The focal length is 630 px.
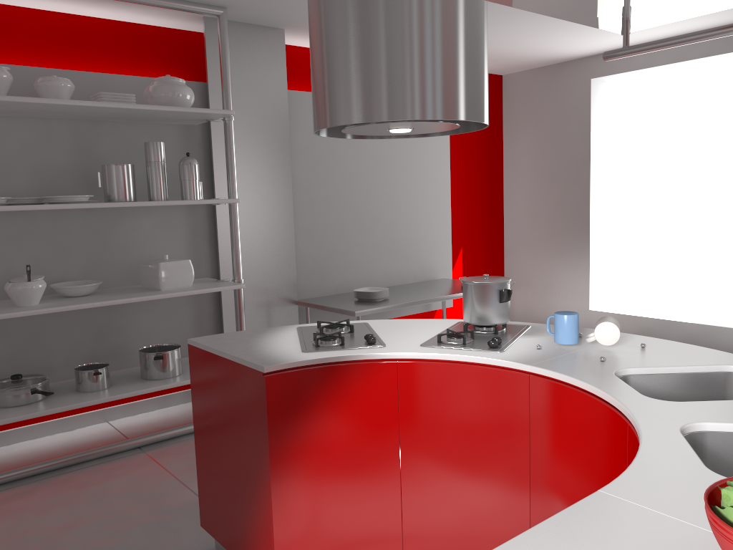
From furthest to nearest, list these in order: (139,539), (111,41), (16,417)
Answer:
(111,41) → (16,417) → (139,539)

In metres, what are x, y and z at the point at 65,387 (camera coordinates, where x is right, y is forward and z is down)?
(-1.69, 3.57, 0.63)

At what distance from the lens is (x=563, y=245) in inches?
240

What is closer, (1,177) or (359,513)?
(359,513)

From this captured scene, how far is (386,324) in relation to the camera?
2.65 meters

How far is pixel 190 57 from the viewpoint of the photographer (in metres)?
4.40

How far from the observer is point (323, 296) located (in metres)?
4.80

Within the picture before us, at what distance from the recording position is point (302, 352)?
87.3 inches

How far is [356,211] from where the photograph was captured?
16.5 ft

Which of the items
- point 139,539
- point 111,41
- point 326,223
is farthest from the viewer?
point 326,223

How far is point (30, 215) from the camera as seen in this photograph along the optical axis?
3581 millimetres

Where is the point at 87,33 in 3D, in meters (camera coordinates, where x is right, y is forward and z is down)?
(-1.75, 3.98, -1.51)

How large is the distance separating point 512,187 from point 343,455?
4820 millimetres

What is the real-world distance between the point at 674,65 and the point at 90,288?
474cm

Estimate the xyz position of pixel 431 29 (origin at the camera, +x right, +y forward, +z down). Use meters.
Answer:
(0.21, 2.02, -0.78)

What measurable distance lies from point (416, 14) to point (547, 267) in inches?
182

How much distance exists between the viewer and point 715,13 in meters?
4.43

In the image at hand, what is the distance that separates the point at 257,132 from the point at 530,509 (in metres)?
3.17

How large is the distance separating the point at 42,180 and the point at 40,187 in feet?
0.14

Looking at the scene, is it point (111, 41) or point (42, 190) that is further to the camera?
point (111, 41)

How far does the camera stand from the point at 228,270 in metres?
4.29

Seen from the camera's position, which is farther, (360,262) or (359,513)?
(360,262)

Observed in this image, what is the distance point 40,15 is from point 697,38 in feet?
13.3
